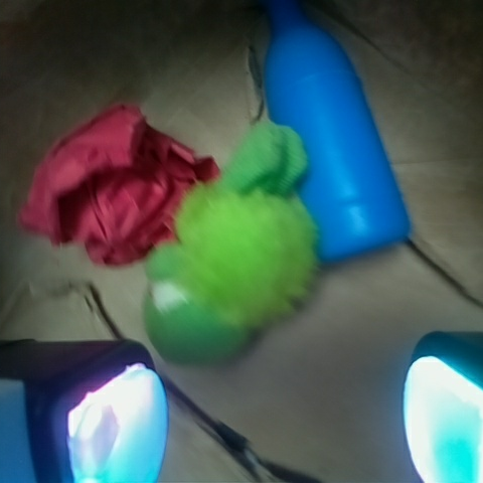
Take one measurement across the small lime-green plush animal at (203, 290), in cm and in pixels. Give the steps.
True size ~ 6.2 cm
Edge pixels: (153, 344), (295, 194)
Size in the image = sqrt((295 - 153)**2 + (344 - 194)**2) = 207 px
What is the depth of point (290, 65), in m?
0.108
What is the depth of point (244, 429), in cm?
12.0
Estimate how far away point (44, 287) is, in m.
0.126
